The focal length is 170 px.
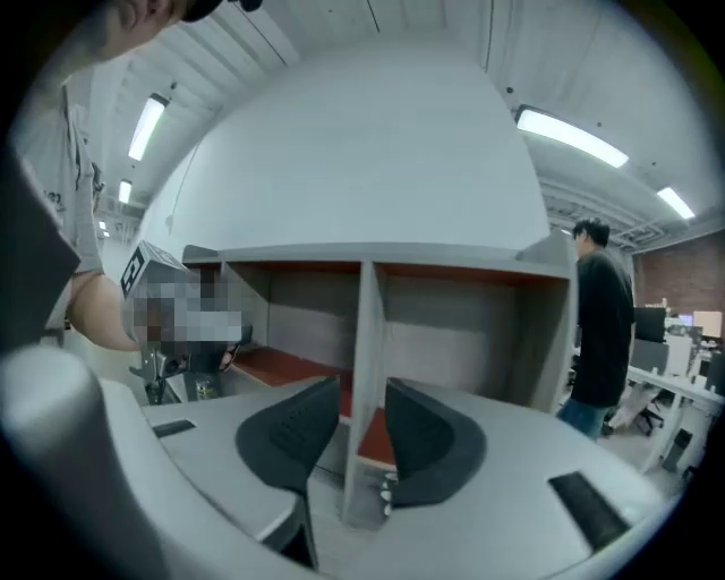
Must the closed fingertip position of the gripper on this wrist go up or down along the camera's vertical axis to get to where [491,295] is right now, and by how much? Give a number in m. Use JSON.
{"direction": "up", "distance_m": 0.041}

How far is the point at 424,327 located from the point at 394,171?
34.5cm

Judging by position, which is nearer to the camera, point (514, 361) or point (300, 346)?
point (514, 361)

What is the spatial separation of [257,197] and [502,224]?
684 mm

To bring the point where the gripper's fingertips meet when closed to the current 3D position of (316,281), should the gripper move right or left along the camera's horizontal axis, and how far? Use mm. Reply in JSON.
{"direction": "left", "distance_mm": 99}

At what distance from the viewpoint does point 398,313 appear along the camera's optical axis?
1.044 feet

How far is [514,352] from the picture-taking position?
242 mm

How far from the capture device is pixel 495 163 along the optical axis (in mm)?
274

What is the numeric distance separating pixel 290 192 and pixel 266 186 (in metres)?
0.128

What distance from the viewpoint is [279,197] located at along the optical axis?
0.445 metres

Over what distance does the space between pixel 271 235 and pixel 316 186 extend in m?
0.186

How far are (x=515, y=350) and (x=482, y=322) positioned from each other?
0.293ft

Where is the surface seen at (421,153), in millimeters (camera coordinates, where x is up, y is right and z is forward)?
(314, 134, 326)

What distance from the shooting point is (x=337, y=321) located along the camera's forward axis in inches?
14.05

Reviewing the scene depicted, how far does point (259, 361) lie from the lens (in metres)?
0.323

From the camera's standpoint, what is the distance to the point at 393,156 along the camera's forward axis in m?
0.346

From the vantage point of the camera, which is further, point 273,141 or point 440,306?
point 273,141

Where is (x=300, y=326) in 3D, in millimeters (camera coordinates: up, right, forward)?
(-91, -150, 386)

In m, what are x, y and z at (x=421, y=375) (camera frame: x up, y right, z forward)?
(-0.166, 0.110, 0.296)

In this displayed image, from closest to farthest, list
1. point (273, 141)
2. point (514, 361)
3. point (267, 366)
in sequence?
point (514, 361) → point (267, 366) → point (273, 141)

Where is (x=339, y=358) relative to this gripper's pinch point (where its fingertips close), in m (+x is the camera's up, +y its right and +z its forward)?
(-0.098, -0.046, 0.244)

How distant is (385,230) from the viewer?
345 mm

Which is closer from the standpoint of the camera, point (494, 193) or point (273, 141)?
point (494, 193)

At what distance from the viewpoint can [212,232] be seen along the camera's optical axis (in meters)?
0.562

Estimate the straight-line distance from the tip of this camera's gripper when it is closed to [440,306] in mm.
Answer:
238

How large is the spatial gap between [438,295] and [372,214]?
0.218m

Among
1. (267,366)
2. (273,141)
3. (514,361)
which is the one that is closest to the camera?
(514,361)
